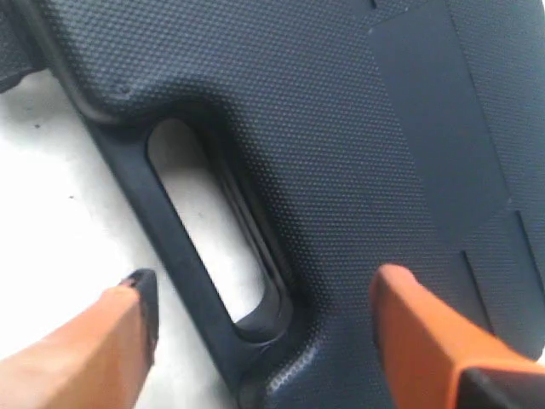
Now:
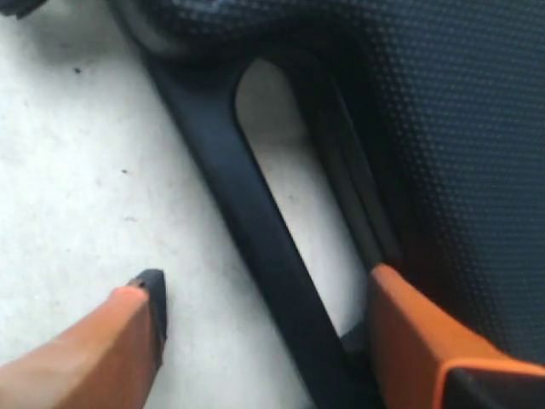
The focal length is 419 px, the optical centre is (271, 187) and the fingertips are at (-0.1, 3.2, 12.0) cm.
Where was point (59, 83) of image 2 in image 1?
[24, 135]
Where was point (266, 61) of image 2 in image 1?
[171, 118]
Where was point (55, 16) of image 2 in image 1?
[22, 89]
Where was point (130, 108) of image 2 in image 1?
[75, 151]
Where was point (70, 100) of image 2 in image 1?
[32, 147]
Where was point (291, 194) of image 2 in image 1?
[200, 211]
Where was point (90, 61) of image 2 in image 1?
[47, 119]
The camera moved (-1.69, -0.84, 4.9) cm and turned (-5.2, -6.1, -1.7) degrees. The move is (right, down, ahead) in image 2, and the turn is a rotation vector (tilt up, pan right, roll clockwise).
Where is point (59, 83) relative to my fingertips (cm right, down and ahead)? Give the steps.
Match in image 1: (24, 135)
Lens distortion: small, but the point shifts too little to triangulate reliably
Depth ≈ 10.6 cm
Right of the camera = (x − centre x) × depth ÷ focal length = (59 − 271) × 10.6 ÷ 419 = -5.4 cm
Down from the camera = (y − centre y) × depth ÷ focal length = (83 − 187) × 10.6 ÷ 419 = -2.6 cm
Offset = (right, down, depth) − fingertips = (-5.4, -2.6, 10.6) − (-0.1, 3.2, 12.0) = (-5.3, -5.8, -1.4) cm
Between the fingers? no
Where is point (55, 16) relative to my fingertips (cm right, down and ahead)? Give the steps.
Match in image 1: (22, 89)
Lens distortion: small
Corrected for the turn = (22, 89) rotated by (5.2, 6.1, 1.7) degrees = (77, 48)
Shift in y = 48 − 16 = 32 px
Pixels from centre = 48 − 187 = -139 px
Depth = (focal length × move down − pixels from centre × move ahead) ÷ shift = (419 × (-0.84) − (-139) × 4.9) ÷ 32 = (-351.96 − (-681.1)) ÷ 32 = 329.14 ÷ 32 = 10.3 cm
Right of the camera = (x − centre x) × depth ÷ focal length = (55 − 271) × 10.3 ÷ 419 = -5.3 cm
Down from the camera = (y − centre y) × depth ÷ focal length = (16 − 187) × 10.3 ÷ 419 = -4.2 cm
Offset = (right, down, depth) − fingertips = (-5.3, -4.2, 10.3) − (-0.1, 3.2, 12.0) = (-5.2, -7.4, -1.7) cm
Between the fingers? no
